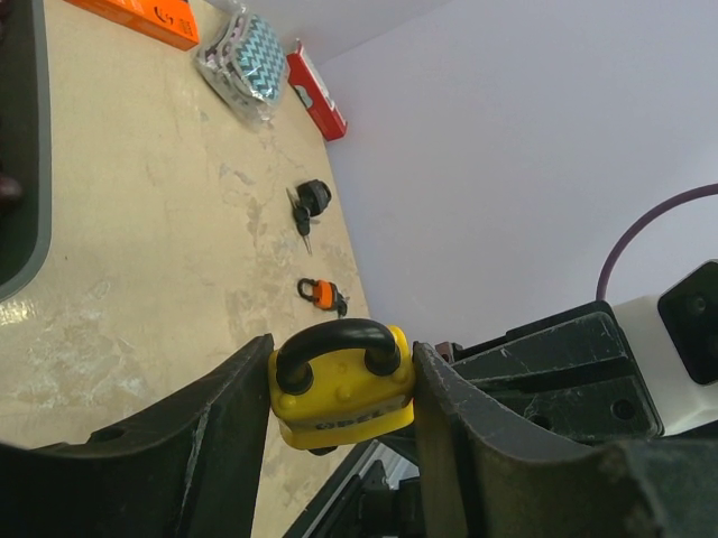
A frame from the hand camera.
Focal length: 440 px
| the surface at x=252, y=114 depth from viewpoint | 24 inches. |
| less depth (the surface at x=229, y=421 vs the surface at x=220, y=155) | The surface at x=229, y=421. |
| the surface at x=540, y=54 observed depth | 29 inches. |
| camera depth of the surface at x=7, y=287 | 10 inches. |
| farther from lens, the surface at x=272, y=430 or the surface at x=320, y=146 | The surface at x=320, y=146. |
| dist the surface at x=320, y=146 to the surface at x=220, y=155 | 12 inches. |
